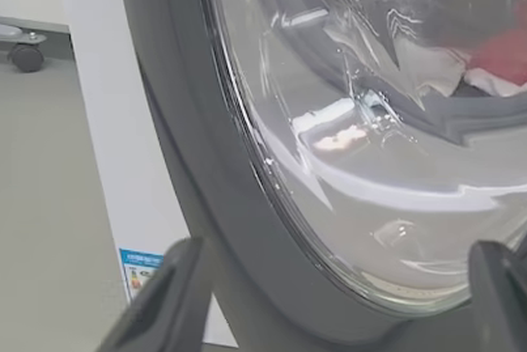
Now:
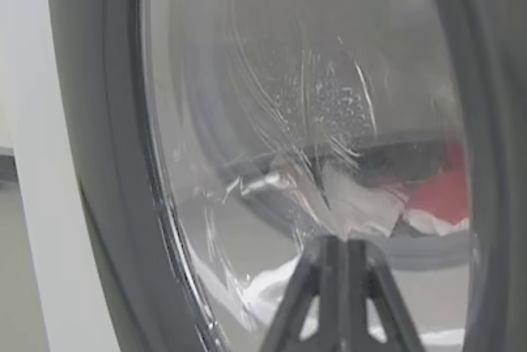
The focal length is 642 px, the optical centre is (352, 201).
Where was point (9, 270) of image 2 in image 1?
[61, 143]
